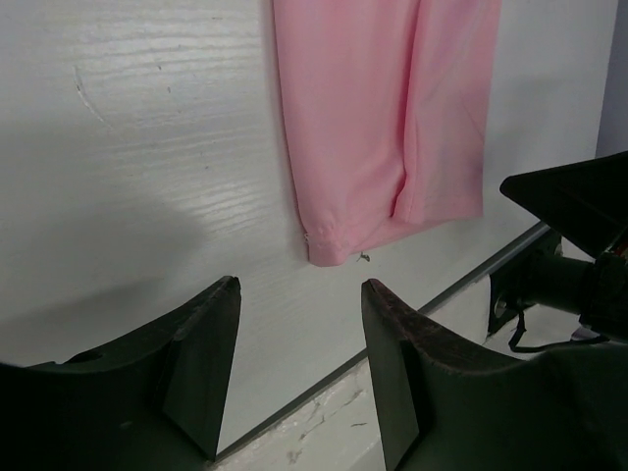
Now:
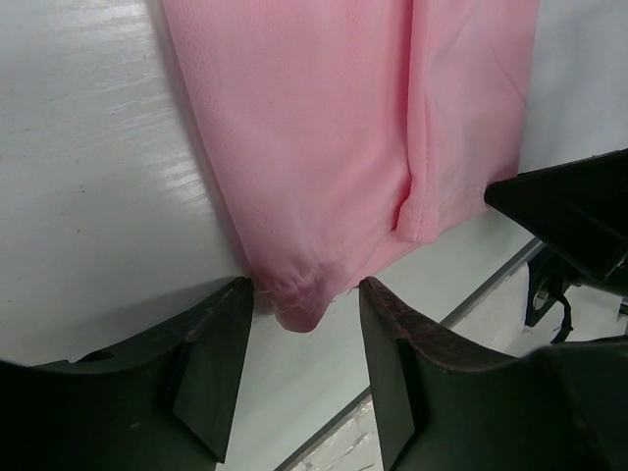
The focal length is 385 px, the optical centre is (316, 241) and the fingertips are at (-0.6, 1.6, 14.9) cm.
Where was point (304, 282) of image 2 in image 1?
[336, 230]
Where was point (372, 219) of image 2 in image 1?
[379, 201]
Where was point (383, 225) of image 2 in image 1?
[385, 209]
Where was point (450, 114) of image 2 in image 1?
[433, 136]
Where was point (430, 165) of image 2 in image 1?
[419, 169]
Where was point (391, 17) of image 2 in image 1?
[398, 69]
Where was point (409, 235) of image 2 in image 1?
[403, 215]
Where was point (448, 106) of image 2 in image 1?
[432, 131]
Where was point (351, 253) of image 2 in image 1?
[365, 222]
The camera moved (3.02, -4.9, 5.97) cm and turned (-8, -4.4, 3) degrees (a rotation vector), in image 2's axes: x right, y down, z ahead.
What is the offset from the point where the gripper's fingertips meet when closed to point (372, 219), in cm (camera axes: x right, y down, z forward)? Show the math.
Same point in image 1: (379, 201)
Lens distortion: small
Without the rotation = (379, 201) rotated by (8, 4.4, -3) degrees = (408, 140)
Shift in y = 140 − 219 = -79 px
Pixels from centre = 140 − 241 = -101 px
Depth = (focal length × move down − pixels from centre × move ahead) / shift = (385 × (-4.9) − (-101) × 5.97) / (-79) = (-1886.5 − (-602.97)) / (-79) = -1283.53 / (-79) = 16.2 cm
Right of the camera = (x − centre x) × depth / focal length = (372 − 316) × 16.2 / 385 = 2.4 cm
Down from the camera = (y − centre y) × depth / focal length = (219 − 241) × 16.2 / 385 = -0.9 cm
From the fingertips = (right, down, depth) − fingertips = (2.4, -0.9, 16.2) − (-0.6, 1.6, 14.9) = (3.0, -2.5, 1.3) cm
Would the fingertips close on that exact spot? no
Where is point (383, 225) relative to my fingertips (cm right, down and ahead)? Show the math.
Same point in image 1: (385, 209)
Lens distortion: small
Without the rotation = (385, 209) rotated by (8, 4.4, -3) degrees = (415, 148)
Shift in y = 148 − 225 = -77 px
Pixels from centre = 148 − 241 = -93 px
Depth = (focal length × move down − pixels from centre × move ahead) / shift = (385 × (-4.9) − (-93) × 5.97) / (-77) = (-1886.5 − (-555.21)) / (-77) = -1331.29 / (-77) = 17.3 cm
Right of the camera = (x − centre x) × depth / focal length = (383 − 316) × 17.3 / 385 = 3.0 cm
Down from the camera = (y − centre y) × depth / focal length = (225 − 241) × 17.3 / 385 = -0.7 cm
From the fingertips = (right, down, depth) − fingertips = (3.0, -0.7, 17.3) − (-0.6, 1.6, 14.9) = (3.6, -2.3, 2.4) cm
Would the fingertips close on that exact spot? no
